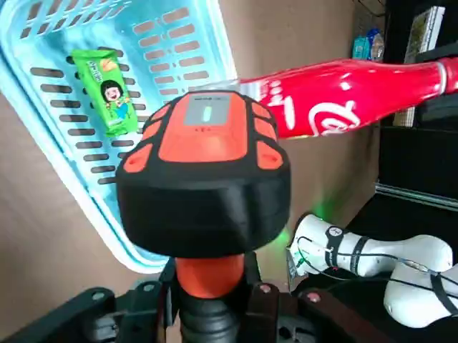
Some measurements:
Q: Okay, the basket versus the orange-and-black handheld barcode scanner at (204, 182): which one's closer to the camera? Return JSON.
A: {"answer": "orange-and-black handheld barcode scanner"}
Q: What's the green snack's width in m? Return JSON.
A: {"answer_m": 0.052}
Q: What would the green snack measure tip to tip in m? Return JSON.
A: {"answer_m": 0.119}
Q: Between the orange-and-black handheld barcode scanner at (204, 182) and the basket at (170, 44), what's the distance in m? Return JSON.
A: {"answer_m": 0.363}
